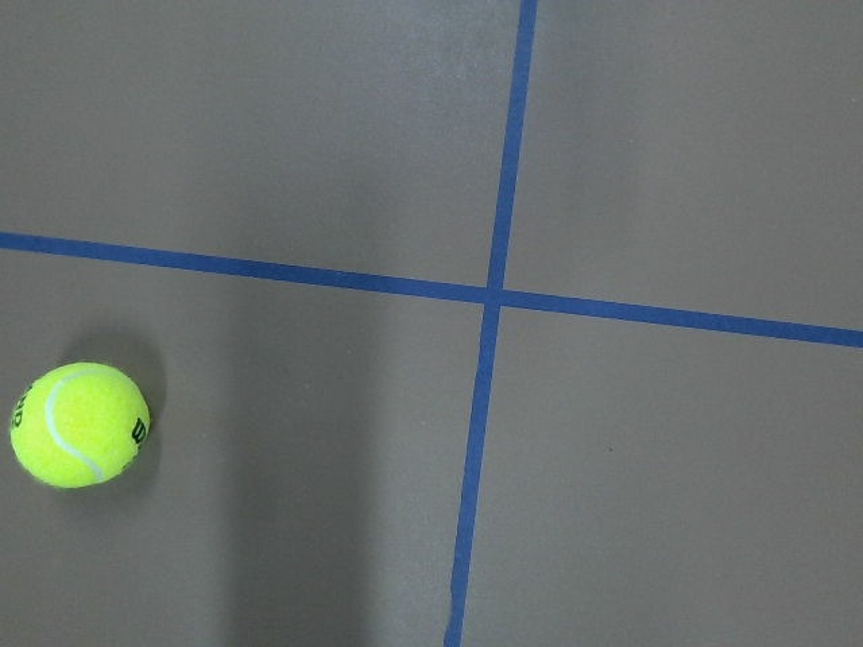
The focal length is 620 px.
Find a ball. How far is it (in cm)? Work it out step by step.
Position in the image: (78, 425)
Endpoints: (80, 363), (80, 487)
Size in pixels = 487 - 363 = 124 px
Real size ~ 6.6 cm
Depth = focal length * real size / size in pixels = 620 * 6.6 / 124 = 33.0 cm
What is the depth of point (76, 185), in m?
0.384
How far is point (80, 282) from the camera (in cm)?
38.3
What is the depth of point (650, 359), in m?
0.379
